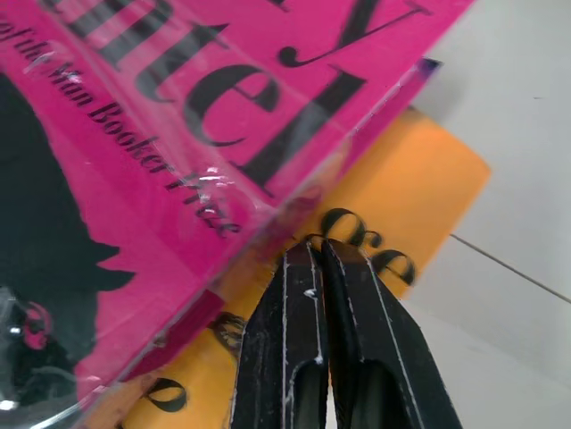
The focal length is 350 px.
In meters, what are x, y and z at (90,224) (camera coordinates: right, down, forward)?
(-0.045, 0.003, 0.083)

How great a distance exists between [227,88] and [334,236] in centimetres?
5.2

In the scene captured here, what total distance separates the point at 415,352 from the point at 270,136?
5.6 cm

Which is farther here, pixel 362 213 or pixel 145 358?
pixel 362 213

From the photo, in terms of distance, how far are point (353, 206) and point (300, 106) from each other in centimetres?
4.0

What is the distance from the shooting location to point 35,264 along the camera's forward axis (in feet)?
0.255

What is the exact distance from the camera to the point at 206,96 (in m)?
0.089

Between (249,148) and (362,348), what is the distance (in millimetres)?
50

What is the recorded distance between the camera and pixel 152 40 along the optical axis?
9.7 cm

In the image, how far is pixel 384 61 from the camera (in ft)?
0.310

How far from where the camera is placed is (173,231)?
0.262 ft

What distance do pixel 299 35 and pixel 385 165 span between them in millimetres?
52

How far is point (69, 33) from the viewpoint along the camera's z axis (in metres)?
0.098

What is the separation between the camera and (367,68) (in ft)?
0.303

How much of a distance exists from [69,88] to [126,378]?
74 mm

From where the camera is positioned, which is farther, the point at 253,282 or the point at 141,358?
the point at 253,282

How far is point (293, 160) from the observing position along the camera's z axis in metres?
0.083

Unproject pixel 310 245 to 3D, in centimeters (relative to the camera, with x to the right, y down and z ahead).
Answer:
(0.8, 0.8, 9.0)

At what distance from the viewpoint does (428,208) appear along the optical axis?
117mm

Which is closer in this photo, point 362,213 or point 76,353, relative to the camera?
point 76,353

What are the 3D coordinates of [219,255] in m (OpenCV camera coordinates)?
(-0.014, 0.009, 0.077)
